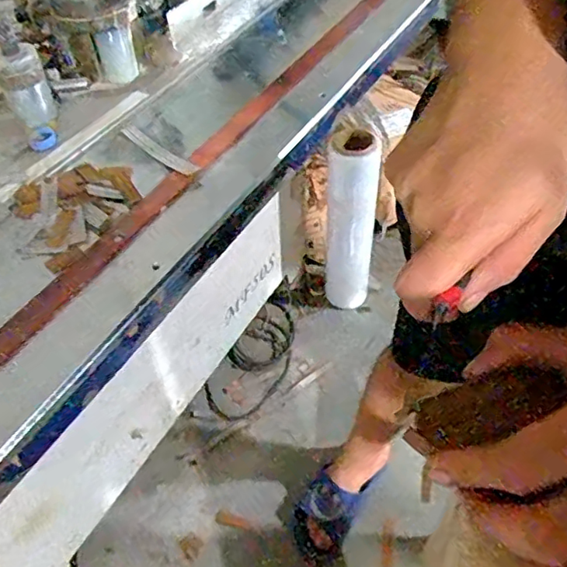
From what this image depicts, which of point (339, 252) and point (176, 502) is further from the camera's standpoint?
point (339, 252)

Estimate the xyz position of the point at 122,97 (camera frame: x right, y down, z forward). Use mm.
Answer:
(-223, -258, 742)

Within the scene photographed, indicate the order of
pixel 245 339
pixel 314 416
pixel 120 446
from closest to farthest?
pixel 120 446, pixel 314 416, pixel 245 339

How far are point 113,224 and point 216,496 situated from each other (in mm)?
796

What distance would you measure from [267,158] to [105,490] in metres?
0.74

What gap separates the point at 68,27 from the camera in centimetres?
68.1

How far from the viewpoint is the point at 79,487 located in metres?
1.00

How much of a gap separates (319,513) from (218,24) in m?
0.95

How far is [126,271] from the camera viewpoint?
0.55 meters

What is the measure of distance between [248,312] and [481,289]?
3.444 feet

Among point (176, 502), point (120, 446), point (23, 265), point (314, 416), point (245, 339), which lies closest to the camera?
point (23, 265)

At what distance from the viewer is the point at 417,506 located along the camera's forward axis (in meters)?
1.17

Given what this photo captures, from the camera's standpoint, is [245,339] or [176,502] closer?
[176,502]

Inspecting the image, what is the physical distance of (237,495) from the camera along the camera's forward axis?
1.20 meters

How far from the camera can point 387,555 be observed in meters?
1.13

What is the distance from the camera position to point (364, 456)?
1.15 meters

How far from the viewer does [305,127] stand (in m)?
0.69

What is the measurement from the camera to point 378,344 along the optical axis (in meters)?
1.41

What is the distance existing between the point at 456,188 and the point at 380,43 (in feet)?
1.95

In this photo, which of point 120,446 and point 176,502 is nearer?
point 120,446

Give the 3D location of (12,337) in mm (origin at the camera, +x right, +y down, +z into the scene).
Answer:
(-243, 48, 491)

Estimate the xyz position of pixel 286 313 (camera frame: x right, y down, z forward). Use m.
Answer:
(0.006, 0.078, 1.508)

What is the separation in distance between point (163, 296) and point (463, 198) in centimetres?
33.8
